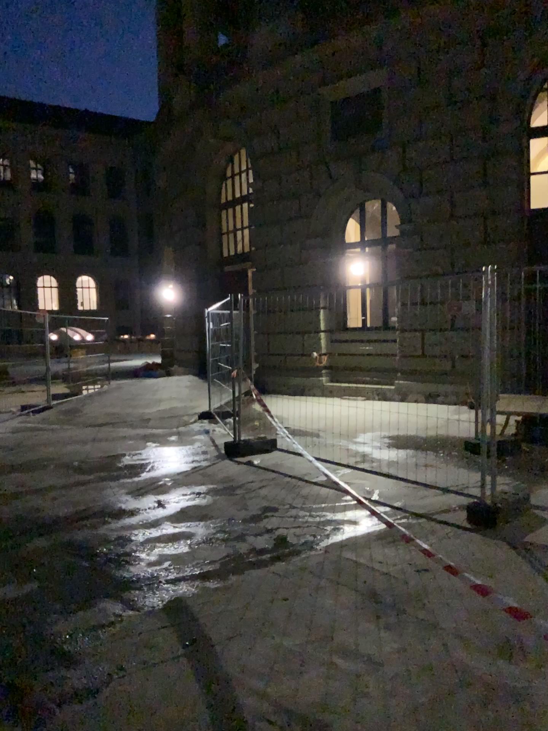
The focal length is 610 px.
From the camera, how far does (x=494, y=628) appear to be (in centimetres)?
295

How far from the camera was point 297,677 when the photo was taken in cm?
257

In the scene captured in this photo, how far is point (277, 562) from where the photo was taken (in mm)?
3873

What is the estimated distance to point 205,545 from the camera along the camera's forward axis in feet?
13.7

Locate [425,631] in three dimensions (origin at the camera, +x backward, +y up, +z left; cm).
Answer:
(-294, -132, -74)

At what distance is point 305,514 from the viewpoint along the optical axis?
15.9ft

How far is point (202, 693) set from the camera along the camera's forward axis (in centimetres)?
247

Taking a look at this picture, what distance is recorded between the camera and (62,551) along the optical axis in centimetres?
408

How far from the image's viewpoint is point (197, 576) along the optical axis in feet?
12.0

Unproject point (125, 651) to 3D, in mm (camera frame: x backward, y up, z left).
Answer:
(-2791, -1346, 676)

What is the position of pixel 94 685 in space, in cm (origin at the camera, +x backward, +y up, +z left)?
(-253, -136, 74)

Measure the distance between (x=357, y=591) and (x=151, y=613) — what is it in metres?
1.14

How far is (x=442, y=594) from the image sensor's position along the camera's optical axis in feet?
11.1

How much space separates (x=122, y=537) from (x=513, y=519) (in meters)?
2.87
